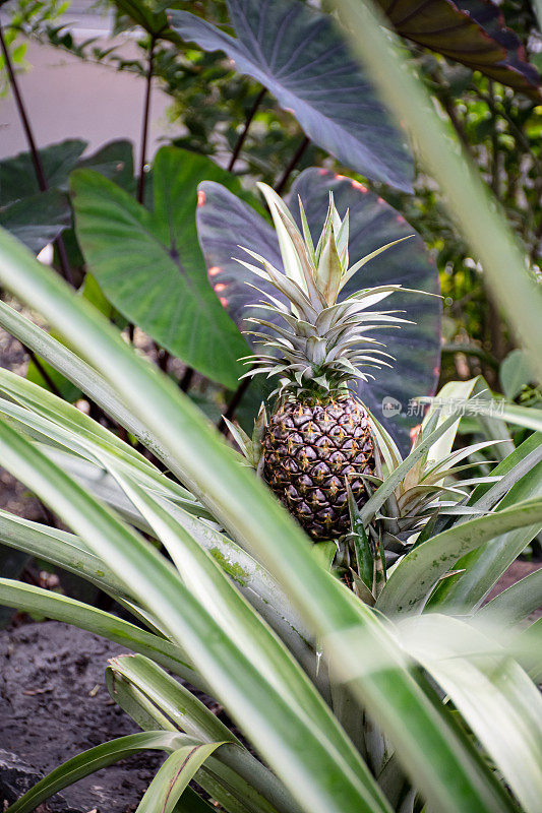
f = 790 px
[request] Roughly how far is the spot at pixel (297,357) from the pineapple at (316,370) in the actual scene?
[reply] 0.7 inches
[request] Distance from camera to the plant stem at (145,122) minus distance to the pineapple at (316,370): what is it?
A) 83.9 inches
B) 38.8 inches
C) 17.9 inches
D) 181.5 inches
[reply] C
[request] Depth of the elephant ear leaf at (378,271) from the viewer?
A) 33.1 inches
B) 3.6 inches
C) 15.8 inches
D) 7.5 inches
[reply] A
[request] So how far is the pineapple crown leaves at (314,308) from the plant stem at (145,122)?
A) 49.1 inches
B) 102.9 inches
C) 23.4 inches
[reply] C
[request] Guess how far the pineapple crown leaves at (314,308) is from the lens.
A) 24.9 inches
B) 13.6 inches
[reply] A
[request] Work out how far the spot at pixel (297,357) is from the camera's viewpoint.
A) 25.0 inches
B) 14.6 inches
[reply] A
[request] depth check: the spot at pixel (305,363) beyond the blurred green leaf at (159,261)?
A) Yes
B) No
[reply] B
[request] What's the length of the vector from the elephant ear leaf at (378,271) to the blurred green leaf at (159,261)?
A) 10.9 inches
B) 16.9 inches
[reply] A
